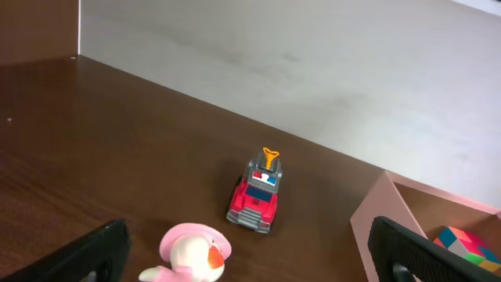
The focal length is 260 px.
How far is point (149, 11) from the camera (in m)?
0.581
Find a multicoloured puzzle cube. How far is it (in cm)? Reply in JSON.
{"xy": [456, 240], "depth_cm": 36.3}
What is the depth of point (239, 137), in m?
0.537
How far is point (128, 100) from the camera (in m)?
0.527
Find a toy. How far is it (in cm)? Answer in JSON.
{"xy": [254, 199], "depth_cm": 31.2}
